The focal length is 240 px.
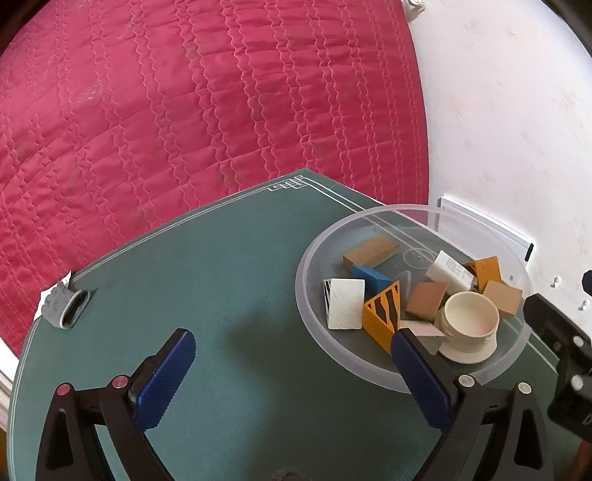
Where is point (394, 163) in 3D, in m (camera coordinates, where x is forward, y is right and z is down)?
(0.680, 0.305, -0.245)

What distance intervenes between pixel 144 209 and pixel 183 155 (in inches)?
5.76

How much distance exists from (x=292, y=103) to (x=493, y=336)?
564mm

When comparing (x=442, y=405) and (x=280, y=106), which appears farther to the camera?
(x=280, y=106)

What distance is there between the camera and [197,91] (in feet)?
1.321

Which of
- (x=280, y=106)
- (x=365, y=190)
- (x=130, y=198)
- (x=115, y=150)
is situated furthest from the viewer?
(x=365, y=190)

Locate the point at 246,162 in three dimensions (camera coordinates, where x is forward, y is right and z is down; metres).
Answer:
(0.518, -0.111, -0.180)

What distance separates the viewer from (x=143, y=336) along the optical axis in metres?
0.218

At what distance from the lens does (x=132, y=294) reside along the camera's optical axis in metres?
0.289

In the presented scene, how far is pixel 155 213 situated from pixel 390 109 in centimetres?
69.1

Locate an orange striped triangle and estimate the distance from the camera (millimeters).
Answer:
[382,310], 164 millimeters

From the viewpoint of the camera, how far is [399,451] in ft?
0.313

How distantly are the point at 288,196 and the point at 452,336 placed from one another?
0.364m

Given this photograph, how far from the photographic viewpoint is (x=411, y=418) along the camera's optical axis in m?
0.113

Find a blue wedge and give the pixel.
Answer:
(372, 278)

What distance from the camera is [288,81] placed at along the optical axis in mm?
468

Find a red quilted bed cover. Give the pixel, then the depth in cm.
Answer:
(176, 104), 39.5 cm

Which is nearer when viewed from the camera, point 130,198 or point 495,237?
point 495,237

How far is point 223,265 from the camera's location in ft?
0.993

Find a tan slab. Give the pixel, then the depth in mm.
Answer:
(371, 251), 247 mm

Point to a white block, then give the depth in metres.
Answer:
[345, 303], 0.187 metres

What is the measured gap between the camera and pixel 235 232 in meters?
0.370
